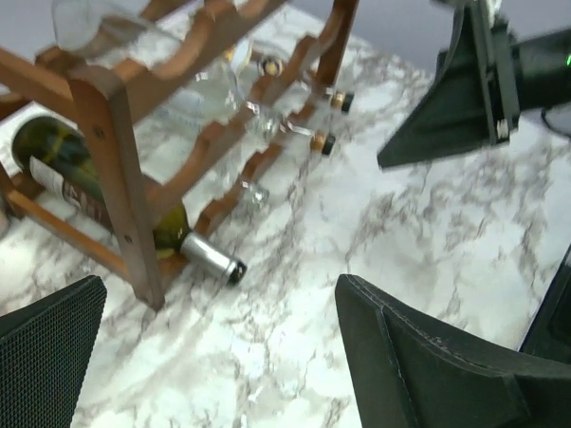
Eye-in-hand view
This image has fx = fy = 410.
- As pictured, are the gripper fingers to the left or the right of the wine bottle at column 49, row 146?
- Right.
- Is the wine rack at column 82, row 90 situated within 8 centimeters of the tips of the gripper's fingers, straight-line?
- No.
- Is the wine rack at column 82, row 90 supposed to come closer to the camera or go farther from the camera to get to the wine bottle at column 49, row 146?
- Farther.
